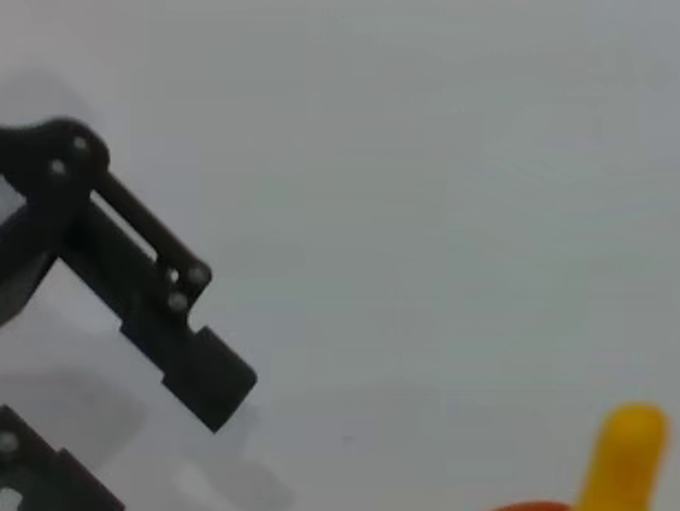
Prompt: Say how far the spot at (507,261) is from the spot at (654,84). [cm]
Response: The distance is about 12.9 centimeters.

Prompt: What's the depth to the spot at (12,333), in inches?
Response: 15.3 inches, roughly.

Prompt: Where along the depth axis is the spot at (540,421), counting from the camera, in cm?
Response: Maybe 39.1 centimeters.

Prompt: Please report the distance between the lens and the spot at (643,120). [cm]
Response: Approximately 50.6 centimeters.

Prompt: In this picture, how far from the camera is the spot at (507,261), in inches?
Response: Around 17.3 inches.

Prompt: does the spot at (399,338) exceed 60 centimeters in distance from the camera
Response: no

